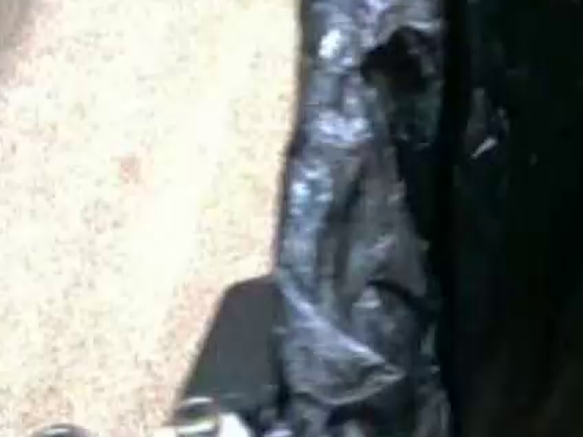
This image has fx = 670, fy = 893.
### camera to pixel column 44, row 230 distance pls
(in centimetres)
42.2cm

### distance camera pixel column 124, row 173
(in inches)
17.4in

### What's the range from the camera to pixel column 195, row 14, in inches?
20.0in

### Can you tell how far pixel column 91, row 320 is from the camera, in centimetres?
39.5cm

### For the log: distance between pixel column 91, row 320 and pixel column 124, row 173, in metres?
0.080m

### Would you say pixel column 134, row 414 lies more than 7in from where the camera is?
Yes

